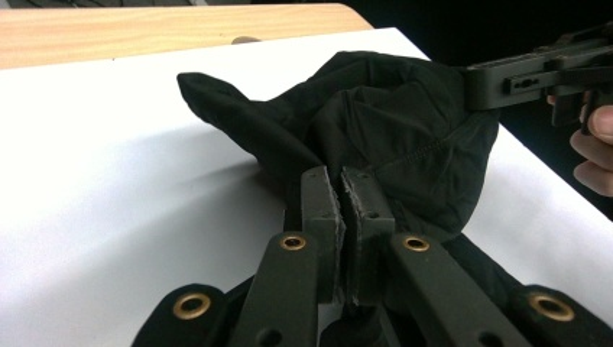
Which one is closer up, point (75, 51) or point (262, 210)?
Point (262, 210) is in front.
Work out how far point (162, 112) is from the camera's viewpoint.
Close to 22.9 centimeters.
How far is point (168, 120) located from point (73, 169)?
Somewhere around 6.8 centimeters.
